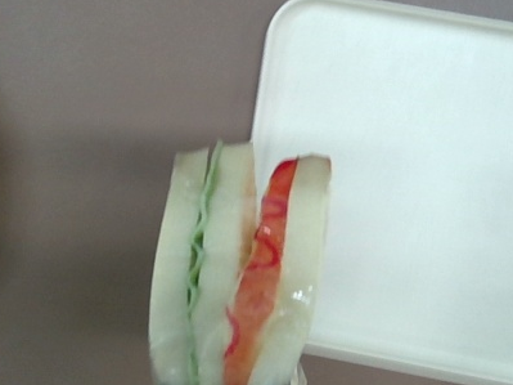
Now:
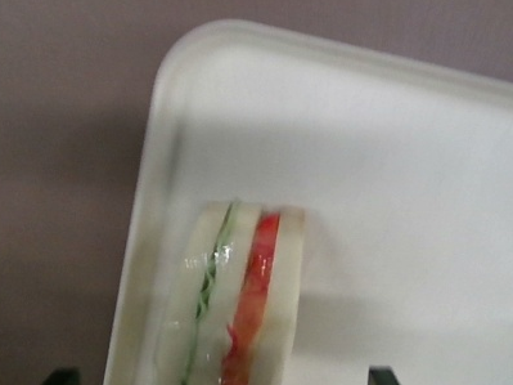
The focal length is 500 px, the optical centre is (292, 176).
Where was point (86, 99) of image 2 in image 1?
[221, 52]
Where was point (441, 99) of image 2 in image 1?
[440, 37]
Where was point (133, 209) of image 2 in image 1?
[251, 119]
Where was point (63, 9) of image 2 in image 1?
out of view
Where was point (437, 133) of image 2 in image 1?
[439, 58]
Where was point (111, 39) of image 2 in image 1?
[235, 13]
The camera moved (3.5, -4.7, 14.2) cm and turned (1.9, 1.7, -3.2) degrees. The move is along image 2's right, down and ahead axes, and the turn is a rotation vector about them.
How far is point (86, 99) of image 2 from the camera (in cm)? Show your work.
In image 1: (221, 52)
Lens distortion: small
Corrected for the turn = (221, 52) rotated by (-1.9, -1.7, 3.2) degrees = (213, 65)
Shift in x = 213 - 86 = 127 px
Pixels from centre = 213 - 292 = -79 px
Depth = (focal length * move right - pixels from centre * move ahead) / shift = (500 * 3.5 - (-79) * 14.2) / 127 = (1750 - (-1121.8)) / 127 = 2871.8 / 127 = 22.6 cm
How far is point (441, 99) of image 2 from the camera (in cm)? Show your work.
In image 1: (440, 37)
Lens distortion: small
Corrected for the turn = (440, 37) rotated by (-1.9, -1.7, 3.2) degrees = (430, 64)
Shift in y = 64 - 99 = -35 px
Pixels from centre = 64 - 176 = -112 px
Depth = (focal length * move down - pixels from centre * move ahead) / shift = (500 * (-4.7) - (-112) * 14.2) / (-35) = (-2350 - (-1590.4)) / (-35) = -759.6 / (-35) = 21.7 cm
